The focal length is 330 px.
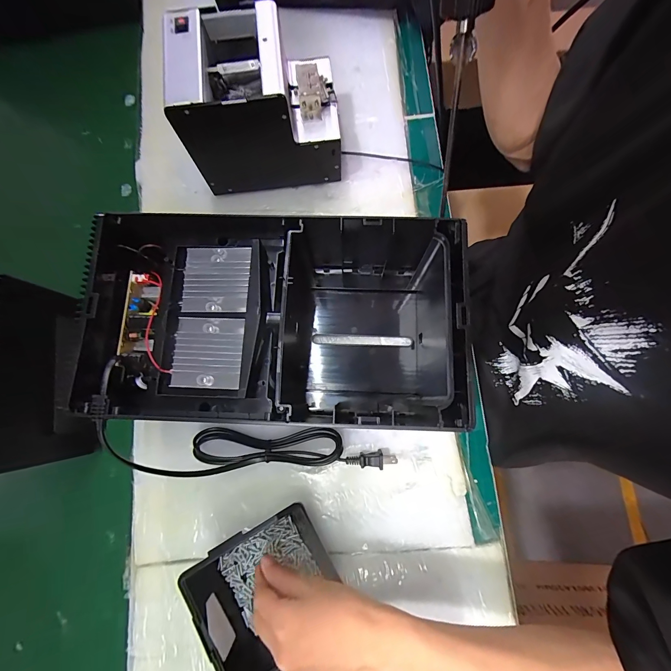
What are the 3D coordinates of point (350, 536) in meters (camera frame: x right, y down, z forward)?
(0.018, 0.233, 0.378)

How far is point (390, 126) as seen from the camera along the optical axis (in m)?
0.477

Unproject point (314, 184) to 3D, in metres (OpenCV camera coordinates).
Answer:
(-0.030, -0.213, 0.460)

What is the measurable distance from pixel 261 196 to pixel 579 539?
1.329 meters

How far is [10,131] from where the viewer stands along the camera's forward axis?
2.403 feet

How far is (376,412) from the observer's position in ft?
1.277

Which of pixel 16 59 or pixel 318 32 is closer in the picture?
pixel 318 32

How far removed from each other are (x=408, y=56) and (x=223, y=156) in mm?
347

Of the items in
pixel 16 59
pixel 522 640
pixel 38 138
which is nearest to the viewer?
pixel 522 640

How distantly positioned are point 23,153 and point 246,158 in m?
0.777

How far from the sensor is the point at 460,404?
281mm

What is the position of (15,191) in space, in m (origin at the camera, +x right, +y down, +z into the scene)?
(-0.848, -0.381, 0.865)

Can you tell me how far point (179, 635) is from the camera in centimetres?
36.2

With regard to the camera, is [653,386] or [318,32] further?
[318,32]

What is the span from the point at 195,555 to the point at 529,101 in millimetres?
596

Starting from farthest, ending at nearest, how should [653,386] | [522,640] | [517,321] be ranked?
[517,321], [522,640], [653,386]

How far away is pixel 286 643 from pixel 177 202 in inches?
20.30

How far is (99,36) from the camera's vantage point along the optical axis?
58.9 centimetres

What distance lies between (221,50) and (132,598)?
0.647 meters

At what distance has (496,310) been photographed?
404 millimetres

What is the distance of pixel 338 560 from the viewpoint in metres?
0.375

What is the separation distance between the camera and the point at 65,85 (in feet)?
2.186

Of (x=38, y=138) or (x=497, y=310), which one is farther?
(x=38, y=138)
